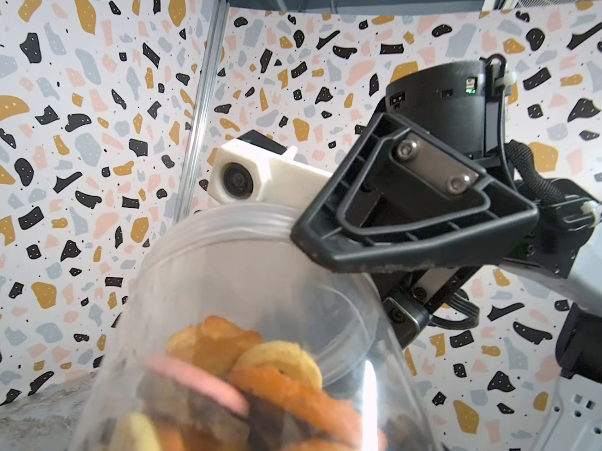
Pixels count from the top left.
nearest pick (pixel column 479, row 226, pixel column 498, row 438): Pixel column 479, row 226
viewer distance to pixel column 444, row 450: 0.062m
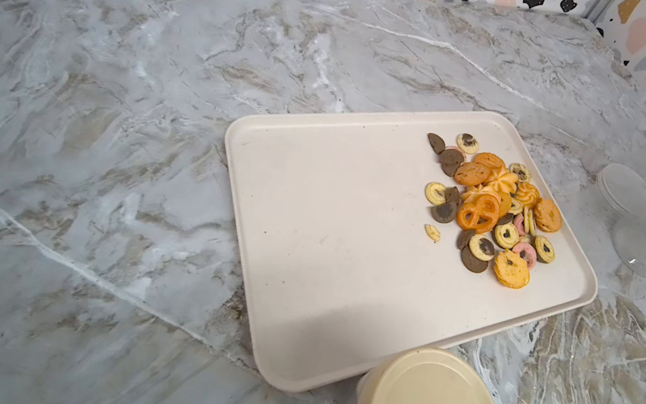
nearest pick (pixel column 124, row 199, pixel column 89, row 7): Pixel column 124, row 199
viewer distance to pixel column 97, row 381: 0.273m
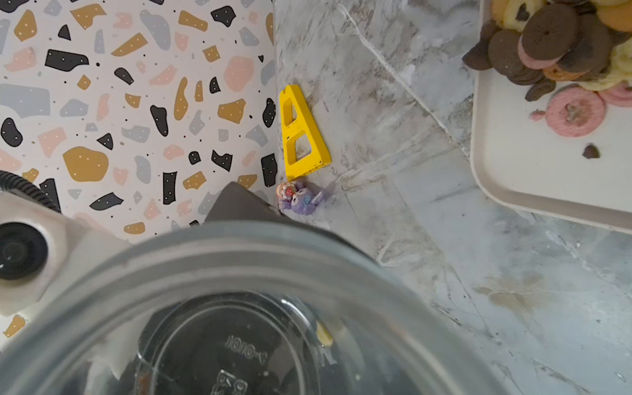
nearest pick (pixel column 610, row 74, pixel column 374, row 218): Pixel column 610, row 74
viewer distance to pixel column 25, row 304: 0.112m
